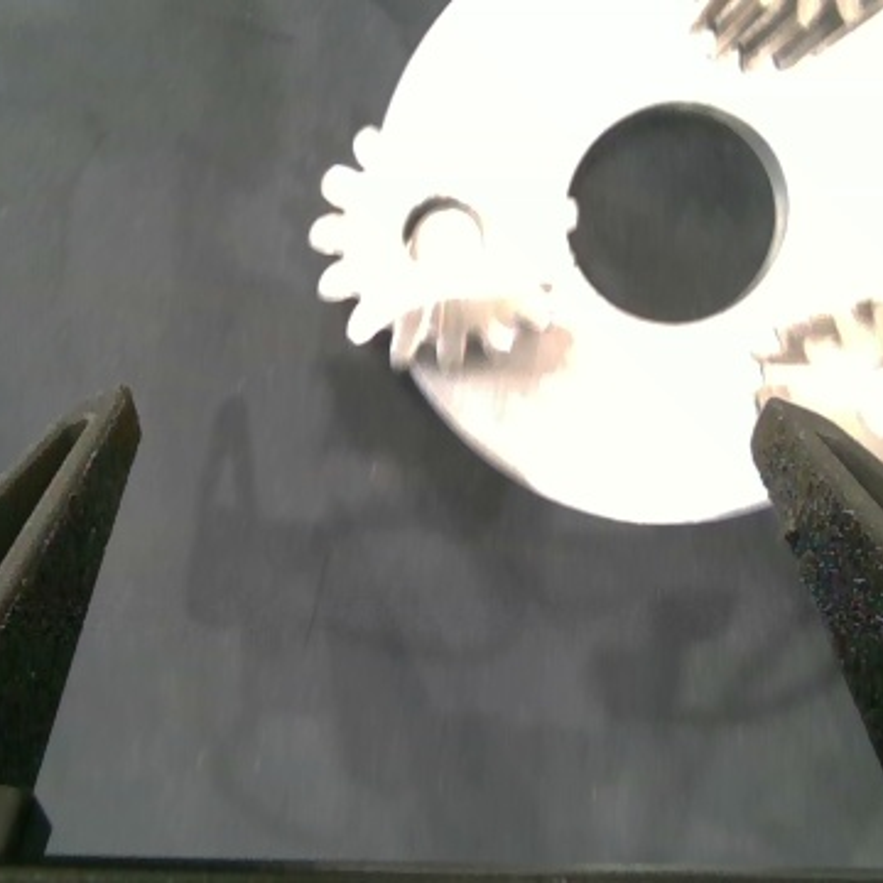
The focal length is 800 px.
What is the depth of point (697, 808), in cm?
20.4
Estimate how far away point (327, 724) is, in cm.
20.4
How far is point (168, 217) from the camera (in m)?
0.19
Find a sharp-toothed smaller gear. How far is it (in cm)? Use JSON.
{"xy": [437, 244], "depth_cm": 15.6}
